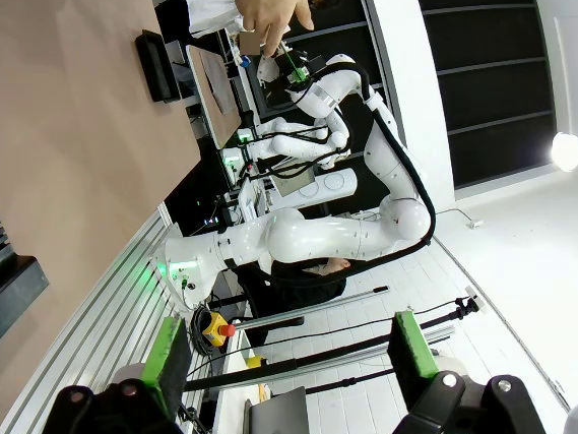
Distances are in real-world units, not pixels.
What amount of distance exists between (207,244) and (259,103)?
12.761 ft

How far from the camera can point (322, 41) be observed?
4.352 metres

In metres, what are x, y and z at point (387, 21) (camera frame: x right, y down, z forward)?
(1.206, -2.400, 3.982)

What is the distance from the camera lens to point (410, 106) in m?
4.429

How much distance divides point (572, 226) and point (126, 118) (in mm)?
4709

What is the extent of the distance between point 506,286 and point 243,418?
313.0 centimetres

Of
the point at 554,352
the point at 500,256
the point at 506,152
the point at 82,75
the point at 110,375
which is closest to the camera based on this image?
the point at 82,75

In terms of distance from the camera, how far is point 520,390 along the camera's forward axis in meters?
0.091

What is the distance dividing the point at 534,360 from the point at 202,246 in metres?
2.689

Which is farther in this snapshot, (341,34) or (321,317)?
(341,34)

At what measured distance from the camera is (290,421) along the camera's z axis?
96.2 centimetres

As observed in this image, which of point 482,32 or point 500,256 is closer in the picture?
point 500,256

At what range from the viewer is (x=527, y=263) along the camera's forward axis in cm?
329.5

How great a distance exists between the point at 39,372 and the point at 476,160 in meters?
5.644

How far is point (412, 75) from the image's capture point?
427.0cm

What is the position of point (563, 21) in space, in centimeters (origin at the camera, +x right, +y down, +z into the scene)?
(387.4, -277.3, 361.9)

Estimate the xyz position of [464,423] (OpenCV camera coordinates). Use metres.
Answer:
(0.058, 0.068, 0.099)

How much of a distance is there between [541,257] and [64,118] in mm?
4194

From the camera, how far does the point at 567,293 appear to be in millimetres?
2699

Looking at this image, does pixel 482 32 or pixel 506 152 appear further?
pixel 506 152

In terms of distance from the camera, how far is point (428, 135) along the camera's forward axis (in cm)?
459.5

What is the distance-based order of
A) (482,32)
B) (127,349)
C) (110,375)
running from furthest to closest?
(482,32), (127,349), (110,375)

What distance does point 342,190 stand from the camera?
452.5cm
